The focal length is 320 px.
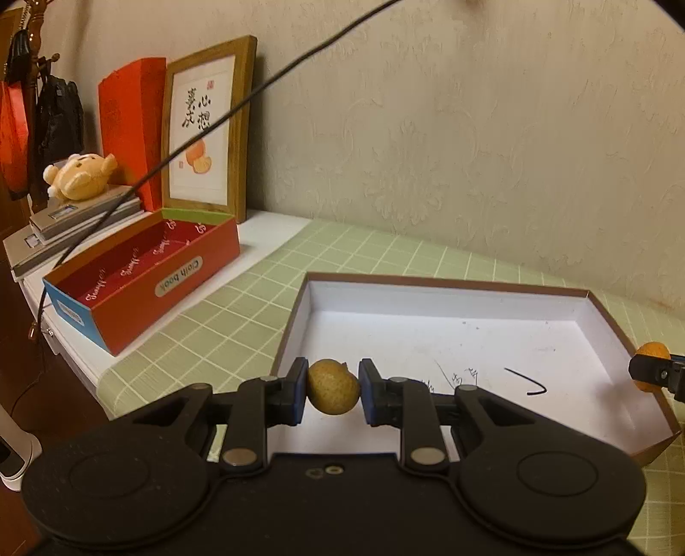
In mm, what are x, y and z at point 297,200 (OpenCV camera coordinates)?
(-72, -165, 571)

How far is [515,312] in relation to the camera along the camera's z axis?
0.310 meters

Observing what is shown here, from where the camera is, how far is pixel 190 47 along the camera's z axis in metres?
0.485

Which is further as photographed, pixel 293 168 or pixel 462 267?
pixel 293 168

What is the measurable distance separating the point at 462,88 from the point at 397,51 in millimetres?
110

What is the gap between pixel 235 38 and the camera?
444 mm

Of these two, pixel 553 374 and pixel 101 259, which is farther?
pixel 101 259

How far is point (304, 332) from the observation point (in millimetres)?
297

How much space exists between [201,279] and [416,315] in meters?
0.260

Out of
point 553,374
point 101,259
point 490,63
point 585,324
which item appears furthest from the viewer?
point 101,259

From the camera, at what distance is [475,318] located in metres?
0.318

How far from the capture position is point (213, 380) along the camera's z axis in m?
0.250

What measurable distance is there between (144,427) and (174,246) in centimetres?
46.5

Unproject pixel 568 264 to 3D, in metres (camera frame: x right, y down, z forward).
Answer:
(0.362, -0.041, 0.402)

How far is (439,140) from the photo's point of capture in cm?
41.3

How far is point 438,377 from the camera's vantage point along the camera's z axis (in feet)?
0.834

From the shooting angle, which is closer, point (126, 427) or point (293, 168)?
point (126, 427)

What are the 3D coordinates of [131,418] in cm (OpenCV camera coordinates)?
(-5.5, 3.5, 6.8)

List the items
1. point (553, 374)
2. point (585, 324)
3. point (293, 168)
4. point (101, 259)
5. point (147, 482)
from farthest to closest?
point (293, 168) → point (101, 259) → point (585, 324) → point (553, 374) → point (147, 482)

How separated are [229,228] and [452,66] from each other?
1.274 ft

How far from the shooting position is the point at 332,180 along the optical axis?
521 mm

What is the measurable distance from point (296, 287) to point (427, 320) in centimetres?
15.4

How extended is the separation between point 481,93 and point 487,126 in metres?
0.051
